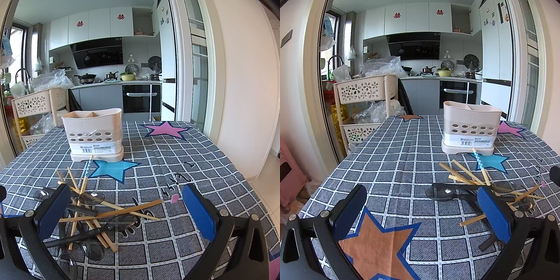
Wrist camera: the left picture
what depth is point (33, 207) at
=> ~17.8 centimeters.
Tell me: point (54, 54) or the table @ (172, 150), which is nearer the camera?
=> The table @ (172, 150).
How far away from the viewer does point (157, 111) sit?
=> ~212.9 centimeters.
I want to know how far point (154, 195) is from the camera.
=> ~24.5 centimeters.
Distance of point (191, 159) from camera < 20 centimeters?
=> Nope.
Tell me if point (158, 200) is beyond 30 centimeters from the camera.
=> Nope.
